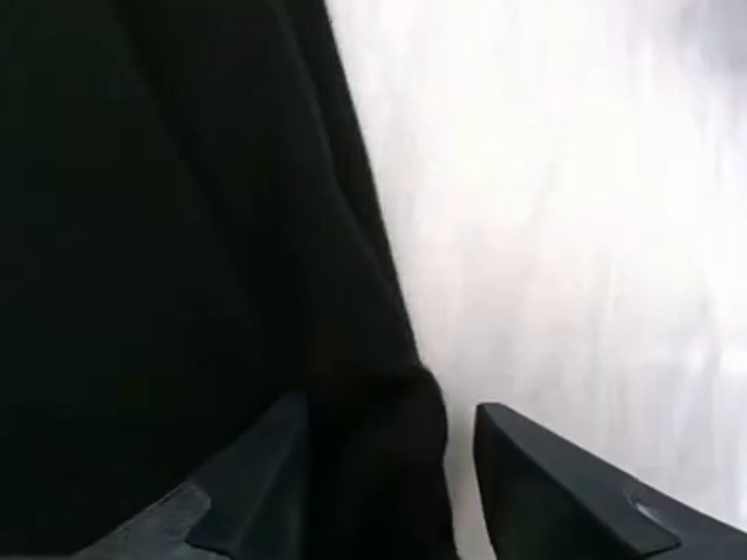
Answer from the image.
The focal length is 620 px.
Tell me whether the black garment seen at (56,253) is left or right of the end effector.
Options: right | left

left

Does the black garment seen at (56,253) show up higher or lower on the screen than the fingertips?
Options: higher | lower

higher

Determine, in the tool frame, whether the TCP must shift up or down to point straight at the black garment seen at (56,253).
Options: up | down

up

